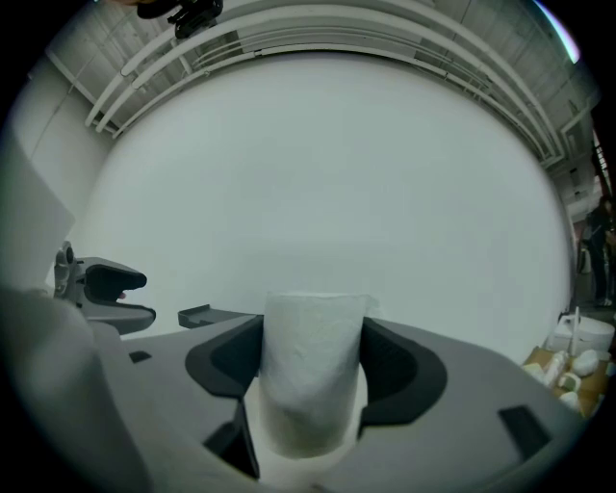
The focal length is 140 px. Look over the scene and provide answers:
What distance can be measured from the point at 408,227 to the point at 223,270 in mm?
397

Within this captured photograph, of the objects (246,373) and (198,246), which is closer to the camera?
(246,373)

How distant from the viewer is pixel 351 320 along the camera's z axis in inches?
3.64

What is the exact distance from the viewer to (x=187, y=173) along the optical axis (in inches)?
12.72

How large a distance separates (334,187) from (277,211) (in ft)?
0.42

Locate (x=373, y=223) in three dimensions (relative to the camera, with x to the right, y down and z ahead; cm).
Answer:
(12.7, -4.4, 27.4)

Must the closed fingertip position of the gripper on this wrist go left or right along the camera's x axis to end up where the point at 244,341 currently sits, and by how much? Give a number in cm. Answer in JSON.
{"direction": "left", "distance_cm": 3.3}

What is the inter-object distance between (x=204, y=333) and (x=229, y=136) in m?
0.50

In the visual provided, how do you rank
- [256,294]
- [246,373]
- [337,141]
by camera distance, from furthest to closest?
[337,141] > [256,294] > [246,373]

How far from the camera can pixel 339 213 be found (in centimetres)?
28.1

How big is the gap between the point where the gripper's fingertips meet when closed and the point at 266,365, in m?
0.05

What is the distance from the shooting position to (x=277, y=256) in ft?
0.90

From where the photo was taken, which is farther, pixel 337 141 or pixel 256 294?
pixel 337 141

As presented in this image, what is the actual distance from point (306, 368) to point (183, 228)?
1.311 feet

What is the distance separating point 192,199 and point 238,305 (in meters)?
0.29

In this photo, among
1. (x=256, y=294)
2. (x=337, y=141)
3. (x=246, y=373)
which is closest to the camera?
(x=246, y=373)

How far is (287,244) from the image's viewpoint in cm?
27.7

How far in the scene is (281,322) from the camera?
0.295 feet

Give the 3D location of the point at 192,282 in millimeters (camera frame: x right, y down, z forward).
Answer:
(-268, 85, 274)

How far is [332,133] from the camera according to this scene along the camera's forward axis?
0.32 meters

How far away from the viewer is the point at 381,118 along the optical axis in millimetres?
326

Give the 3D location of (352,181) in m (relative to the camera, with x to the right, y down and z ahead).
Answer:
(0.091, -0.138, 0.291)

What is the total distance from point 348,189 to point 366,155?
11.0 centimetres

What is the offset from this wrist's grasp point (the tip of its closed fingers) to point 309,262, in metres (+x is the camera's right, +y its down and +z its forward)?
(0.006, -0.022, 0.163)

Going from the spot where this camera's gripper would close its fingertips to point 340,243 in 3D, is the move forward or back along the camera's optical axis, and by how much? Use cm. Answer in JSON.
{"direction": "forward", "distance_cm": 16.6}

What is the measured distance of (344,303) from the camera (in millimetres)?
93
